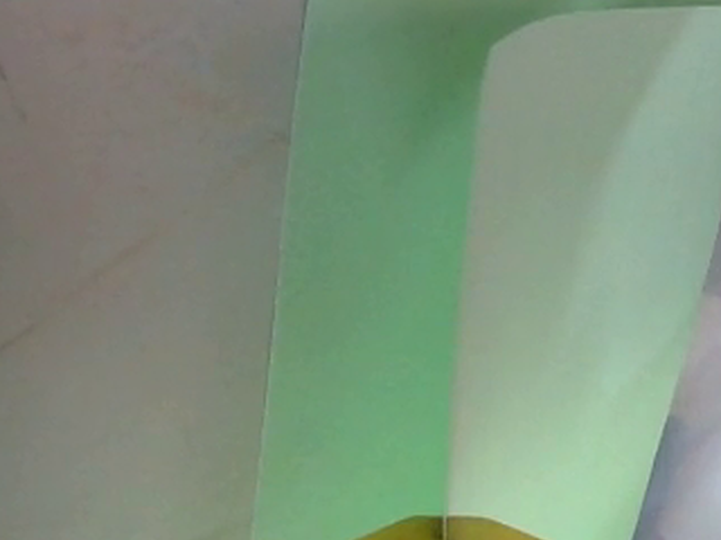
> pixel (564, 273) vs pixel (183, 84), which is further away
pixel (564, 273)
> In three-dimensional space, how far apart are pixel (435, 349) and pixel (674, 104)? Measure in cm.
6
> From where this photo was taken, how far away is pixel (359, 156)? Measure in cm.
9
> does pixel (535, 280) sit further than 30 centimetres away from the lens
No.
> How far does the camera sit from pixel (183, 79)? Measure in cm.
7
